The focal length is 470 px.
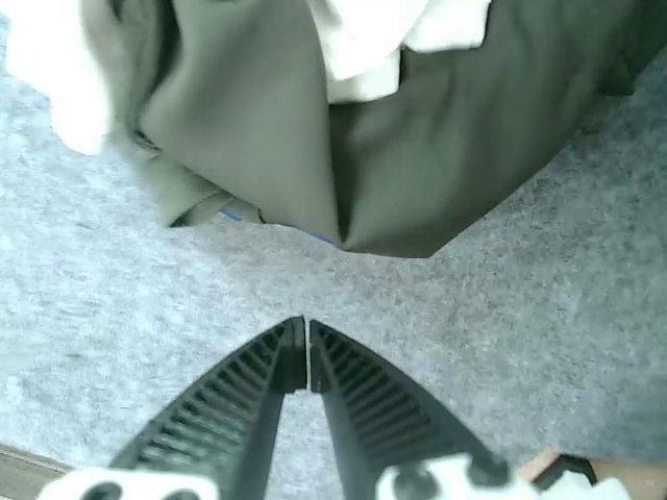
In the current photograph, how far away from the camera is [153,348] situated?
27.6cm

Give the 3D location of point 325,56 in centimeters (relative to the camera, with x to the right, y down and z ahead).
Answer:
(-0.2, -6.3, 15.3)

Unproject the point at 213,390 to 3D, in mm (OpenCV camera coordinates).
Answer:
(-25, 29, 99)

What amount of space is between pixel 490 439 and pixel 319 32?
206mm

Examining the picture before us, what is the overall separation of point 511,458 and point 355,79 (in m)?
0.20

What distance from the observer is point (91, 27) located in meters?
0.15

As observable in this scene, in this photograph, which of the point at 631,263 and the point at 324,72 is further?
the point at 631,263

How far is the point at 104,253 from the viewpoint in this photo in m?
0.27

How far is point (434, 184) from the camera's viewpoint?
160mm

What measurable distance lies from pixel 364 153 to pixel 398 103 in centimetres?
2.2

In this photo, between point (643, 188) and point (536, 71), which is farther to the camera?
point (643, 188)

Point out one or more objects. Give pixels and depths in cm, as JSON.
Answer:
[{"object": "white shirt", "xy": [365, 30], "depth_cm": 15.0}, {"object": "olive shirt", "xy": [438, 146], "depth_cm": 16.1}]

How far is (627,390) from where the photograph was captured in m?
0.22

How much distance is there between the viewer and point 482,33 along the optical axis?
159 millimetres

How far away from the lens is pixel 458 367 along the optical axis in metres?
0.24

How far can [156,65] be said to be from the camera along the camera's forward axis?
0.503 feet

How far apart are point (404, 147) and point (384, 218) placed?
2.6 centimetres

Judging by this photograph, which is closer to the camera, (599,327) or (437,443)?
(437,443)
